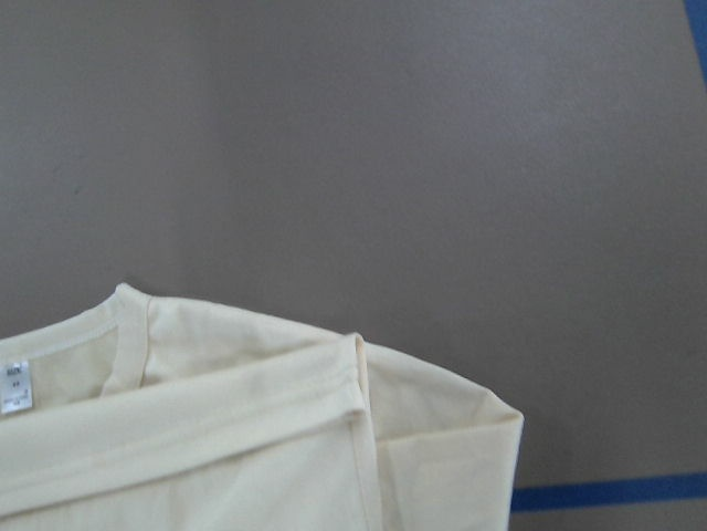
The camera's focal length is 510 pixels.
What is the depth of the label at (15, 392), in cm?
28.2
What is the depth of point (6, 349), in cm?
29.1
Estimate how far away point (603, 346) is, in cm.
21.6
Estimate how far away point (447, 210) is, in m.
0.239
